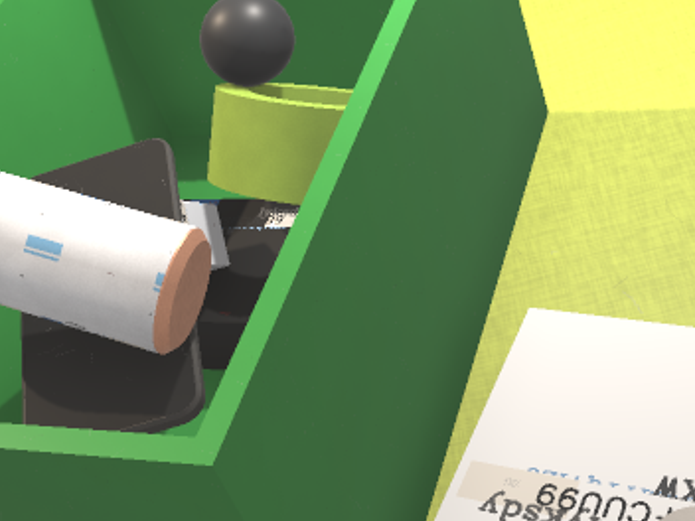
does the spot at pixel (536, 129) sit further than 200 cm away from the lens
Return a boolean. False
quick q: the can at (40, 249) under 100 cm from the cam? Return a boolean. True
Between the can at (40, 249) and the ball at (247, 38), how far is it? 19.8 cm.
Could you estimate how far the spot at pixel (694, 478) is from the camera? 56.4 cm.
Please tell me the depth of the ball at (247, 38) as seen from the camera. 67.6 cm.
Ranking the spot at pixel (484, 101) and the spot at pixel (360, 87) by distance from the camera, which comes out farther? The spot at pixel (484, 101).
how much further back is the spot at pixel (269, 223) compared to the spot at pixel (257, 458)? 26.2 cm.
